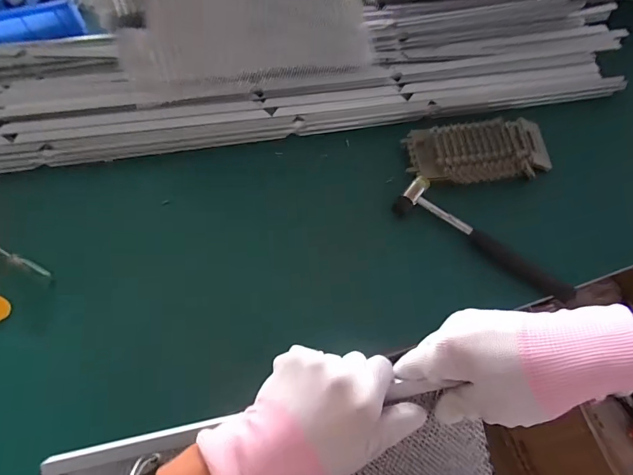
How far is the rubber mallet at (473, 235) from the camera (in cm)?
48.6
